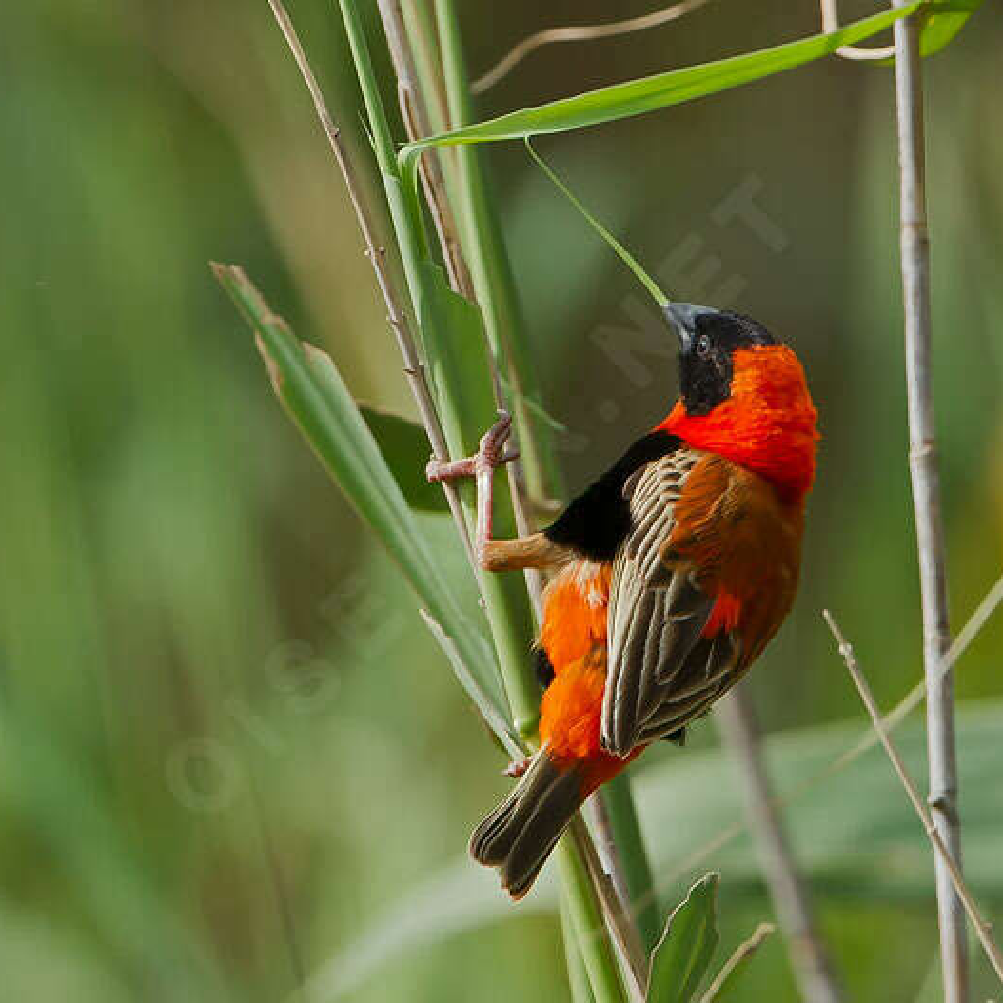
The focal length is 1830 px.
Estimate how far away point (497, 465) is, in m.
0.331
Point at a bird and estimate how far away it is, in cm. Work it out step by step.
Pixel: (655, 571)
Endpoints: (507, 885), (769, 337)
Size in pixels = sqrt((769 - 507)^2 + (885 - 337)^2) = 607 px
Physical size ≈ 11.1 cm
Depth = focal length * physical size / size in pixels = 1830 * 11.1 / 607 = 33.5 cm
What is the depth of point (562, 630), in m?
0.337
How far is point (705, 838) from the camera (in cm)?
45.0
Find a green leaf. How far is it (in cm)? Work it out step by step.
Pixel: (362, 482)
Endpoints: (221, 265), (511, 741)
Size in pixels = sqrt((511 - 221)^2 + (741 - 265)^2) = 557 px
Physical size ≈ 9.9 cm
Depth = focal length * physical size / size in pixels = 1830 * 9.9 / 557 = 32.5 cm
